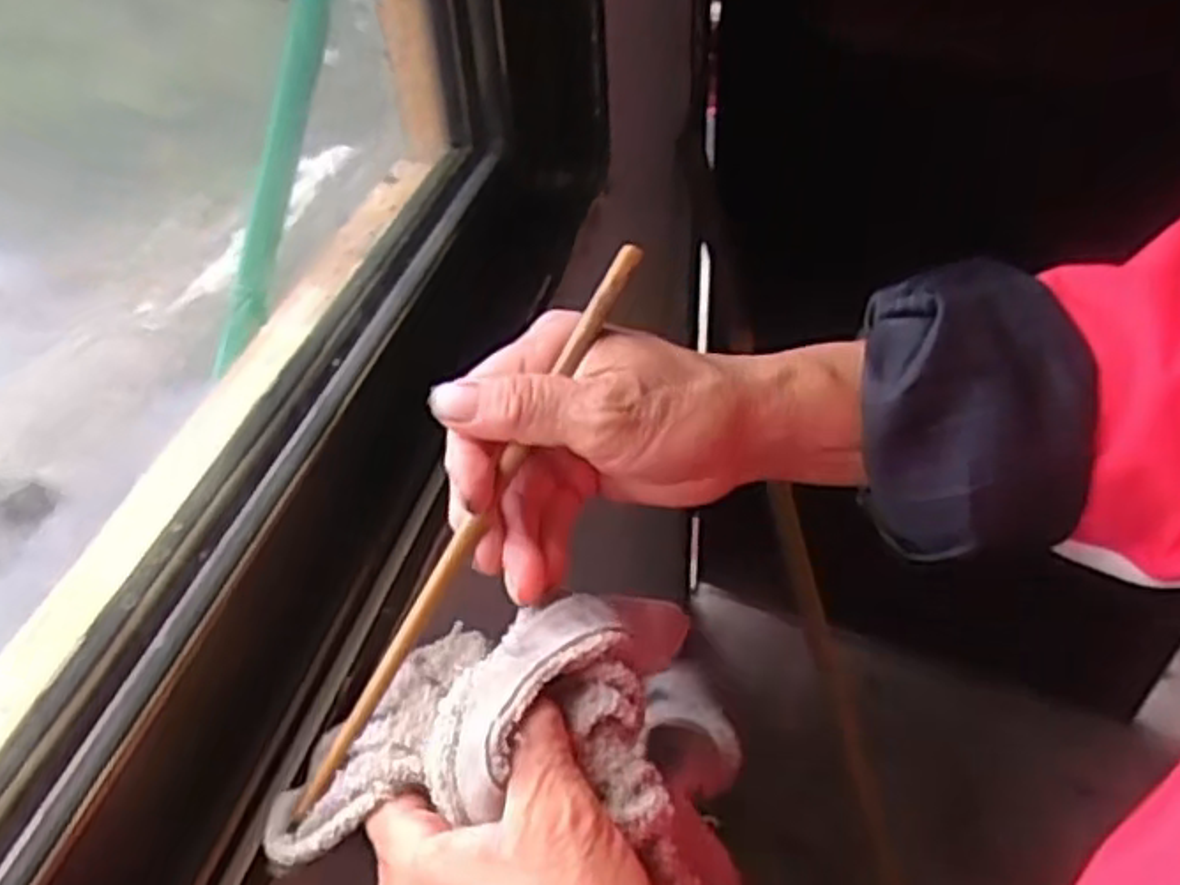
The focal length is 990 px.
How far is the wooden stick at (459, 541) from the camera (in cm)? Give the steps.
Edge pixels: (638, 247), (297, 821)
Physical size ≈ 22.2 cm
Apparent size = √((638 - 297)² + (821 - 247)²) = 668 px
Distance = focal length · physical size / apparent size = 990 · 22.2 / 668 = 32.9 cm
